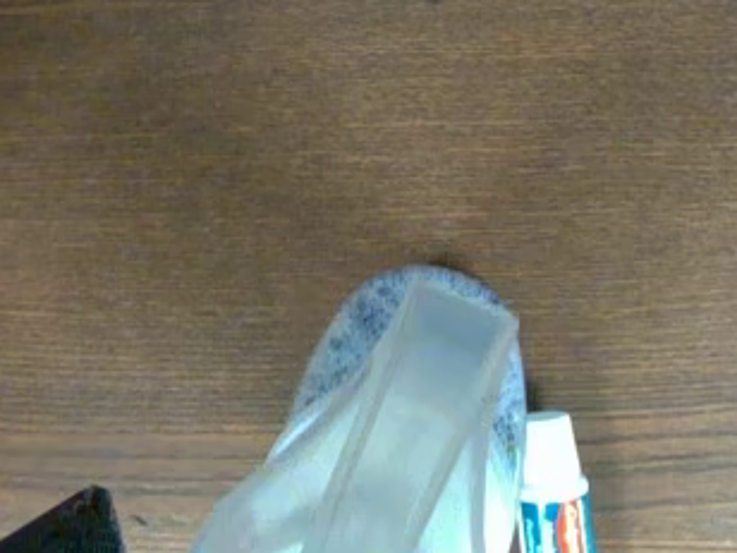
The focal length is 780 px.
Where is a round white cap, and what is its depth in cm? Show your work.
Pixel: (551, 463)
Edges: (553, 412), (553, 489)
Size in pixels = 489 - 412 = 77 px
Real size ≈ 2.2 cm
Depth = focal length · real size / size in pixels = 780 · 2.2 / 77 = 22.3 cm
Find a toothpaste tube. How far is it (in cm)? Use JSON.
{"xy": [556, 542], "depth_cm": 22.2}
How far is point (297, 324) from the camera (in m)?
0.25
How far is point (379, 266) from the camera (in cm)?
25.3
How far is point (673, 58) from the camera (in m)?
0.25
